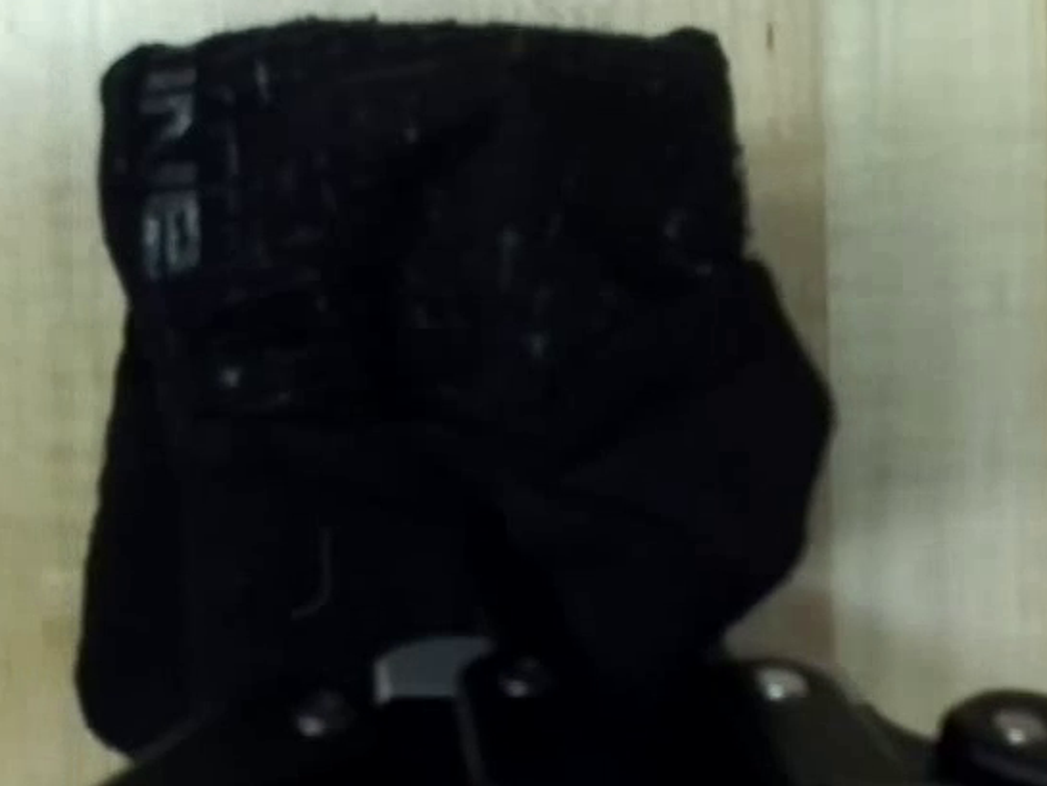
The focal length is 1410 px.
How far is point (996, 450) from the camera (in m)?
0.176
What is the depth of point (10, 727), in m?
0.197
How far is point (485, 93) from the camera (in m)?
0.134
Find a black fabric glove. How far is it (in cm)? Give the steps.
Pixel: (467, 425)
Edge pixels: (451, 631), (466, 28)
Apparent size = √((466 − 451)² + (631 − 28)²) = 603 px
Physical size ≈ 5.9 cm
Distance = focal length × physical size ÷ apparent size = 1410 × 5.9 ÷ 603 = 13.8 cm
